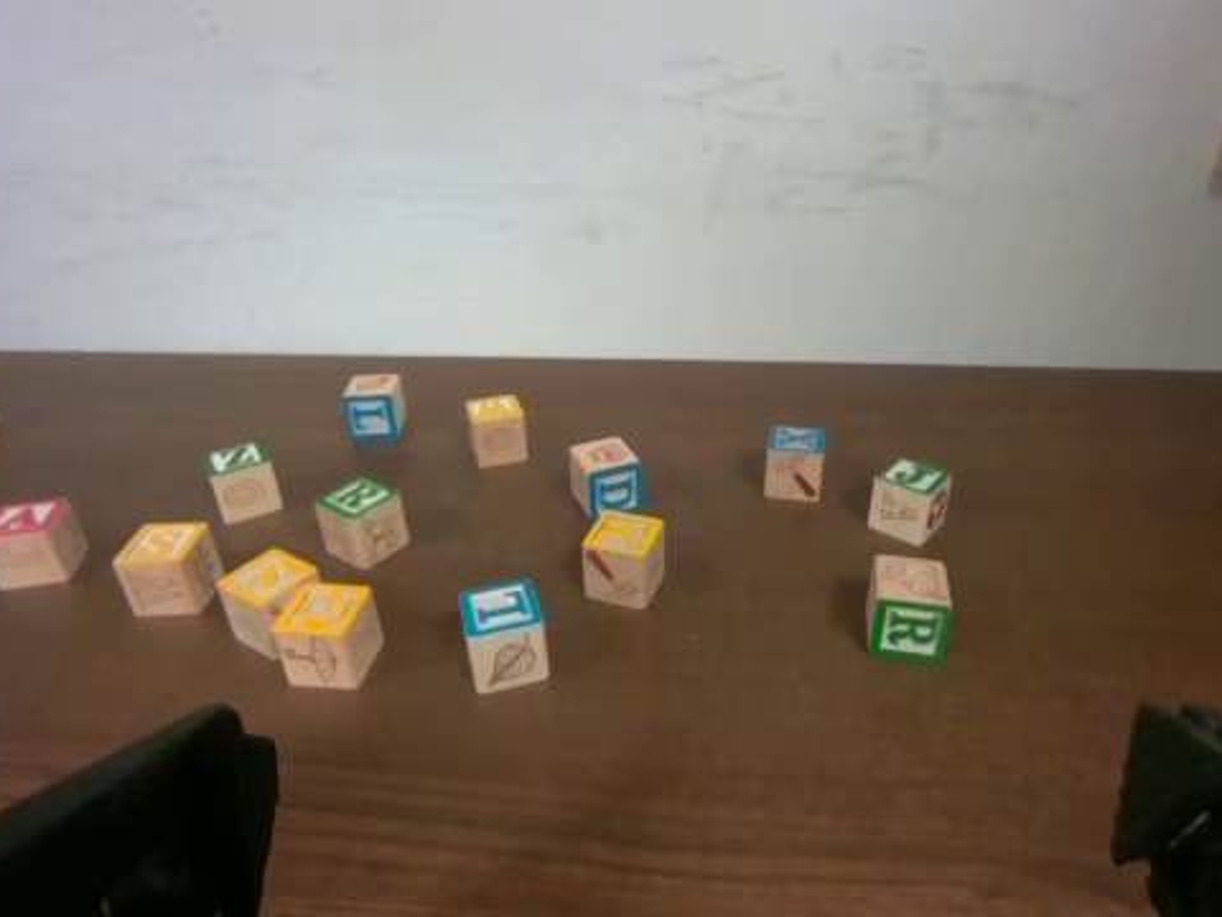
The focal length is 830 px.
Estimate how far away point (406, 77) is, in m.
0.546
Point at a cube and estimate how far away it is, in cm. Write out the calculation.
Pixel: (500, 610)
Edge pixels: (497, 583), (515, 686)
Span in pixels = sqrt((515 - 497)**2 + (686 - 583)**2) = 105 px
True span ~ 4.2 cm
Depth = focal length * true span / span in pixels = 830 * 4.2 / 105 = 33.2 cm
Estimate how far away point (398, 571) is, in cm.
40.4
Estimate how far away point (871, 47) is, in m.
0.521
